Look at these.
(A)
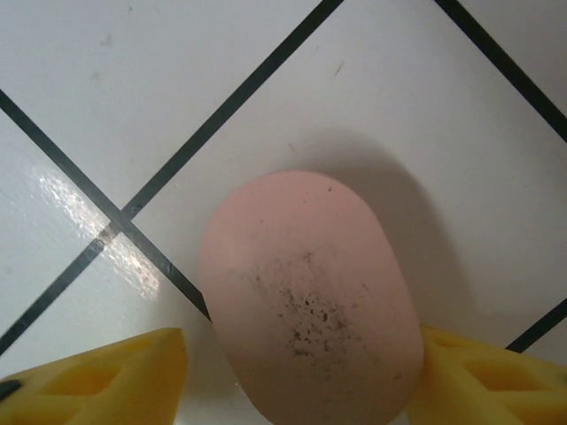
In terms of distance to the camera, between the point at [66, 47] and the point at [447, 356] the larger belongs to the point at [66, 47].
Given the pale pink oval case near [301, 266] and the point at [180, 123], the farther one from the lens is the point at [180, 123].
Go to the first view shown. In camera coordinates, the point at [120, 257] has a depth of 9.8cm.
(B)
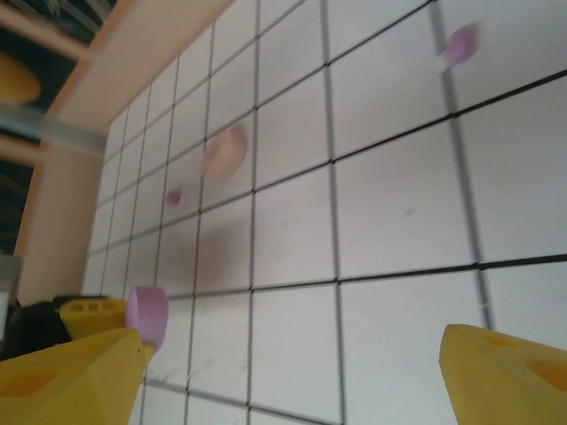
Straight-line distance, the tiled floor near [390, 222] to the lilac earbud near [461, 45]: 12.4cm.
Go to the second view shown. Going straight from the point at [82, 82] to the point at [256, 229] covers 54.3cm.
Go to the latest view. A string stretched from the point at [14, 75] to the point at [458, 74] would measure 75.7cm.
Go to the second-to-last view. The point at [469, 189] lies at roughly 9.0cm from the camera.
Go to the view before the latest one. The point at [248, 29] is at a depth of 8.9cm.
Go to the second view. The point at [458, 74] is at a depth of 23.3cm.
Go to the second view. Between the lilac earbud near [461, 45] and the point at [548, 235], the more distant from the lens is the lilac earbud near [461, 45].
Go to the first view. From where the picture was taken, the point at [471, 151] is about 8.9cm away.
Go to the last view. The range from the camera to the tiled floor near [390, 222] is 24.6cm.
